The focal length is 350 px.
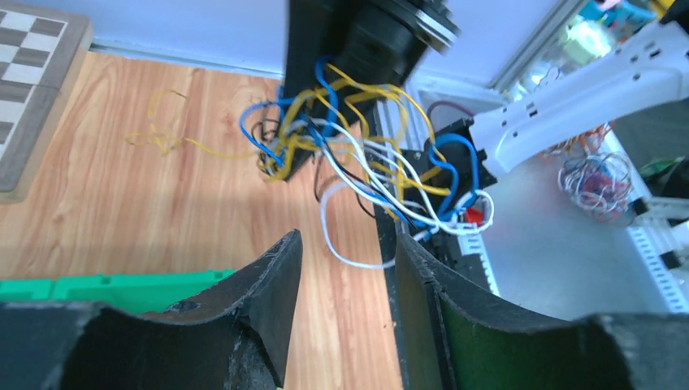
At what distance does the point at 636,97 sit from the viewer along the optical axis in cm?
31.4

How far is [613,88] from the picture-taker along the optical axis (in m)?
0.320

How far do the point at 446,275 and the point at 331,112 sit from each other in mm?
115

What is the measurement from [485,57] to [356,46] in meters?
0.638

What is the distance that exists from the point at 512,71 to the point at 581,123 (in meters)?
0.415

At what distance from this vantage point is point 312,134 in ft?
0.634

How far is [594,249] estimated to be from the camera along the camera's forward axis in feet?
1.952

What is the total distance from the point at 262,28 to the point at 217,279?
43.6 centimetres

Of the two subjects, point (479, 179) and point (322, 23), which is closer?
point (322, 23)

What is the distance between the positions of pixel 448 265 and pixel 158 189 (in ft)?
1.267

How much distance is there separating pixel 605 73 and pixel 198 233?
17.91 inches

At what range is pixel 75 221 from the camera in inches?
14.79

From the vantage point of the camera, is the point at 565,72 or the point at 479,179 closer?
the point at 479,179

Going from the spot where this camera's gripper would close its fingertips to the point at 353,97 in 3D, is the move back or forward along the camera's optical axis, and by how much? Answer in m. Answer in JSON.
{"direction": "forward", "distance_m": 0.026}

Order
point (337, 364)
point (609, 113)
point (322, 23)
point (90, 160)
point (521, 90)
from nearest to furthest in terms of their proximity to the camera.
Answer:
point (322, 23) → point (609, 113) → point (337, 364) → point (90, 160) → point (521, 90)

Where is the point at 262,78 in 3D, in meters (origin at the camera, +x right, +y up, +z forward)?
(-0.143, 0.193, 0.563)

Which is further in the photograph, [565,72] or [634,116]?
[634,116]

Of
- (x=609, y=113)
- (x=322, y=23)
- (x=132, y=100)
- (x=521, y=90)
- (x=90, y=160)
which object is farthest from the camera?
(x=521, y=90)

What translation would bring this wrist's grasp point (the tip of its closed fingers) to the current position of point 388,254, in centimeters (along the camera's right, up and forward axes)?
(5.3, -5.9, 32.6)

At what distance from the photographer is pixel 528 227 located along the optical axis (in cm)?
57.4

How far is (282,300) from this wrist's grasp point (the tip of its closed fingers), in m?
0.053

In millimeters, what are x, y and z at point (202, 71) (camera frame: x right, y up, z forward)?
(-226, 193, 532)

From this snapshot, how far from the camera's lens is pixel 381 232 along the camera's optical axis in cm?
49.0

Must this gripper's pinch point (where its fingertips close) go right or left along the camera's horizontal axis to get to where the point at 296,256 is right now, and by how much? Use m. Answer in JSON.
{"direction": "left", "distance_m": 0.018}

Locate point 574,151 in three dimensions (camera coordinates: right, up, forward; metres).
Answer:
(0.426, 0.089, 0.664)

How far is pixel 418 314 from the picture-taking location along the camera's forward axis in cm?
9.7

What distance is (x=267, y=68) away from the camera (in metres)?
0.609
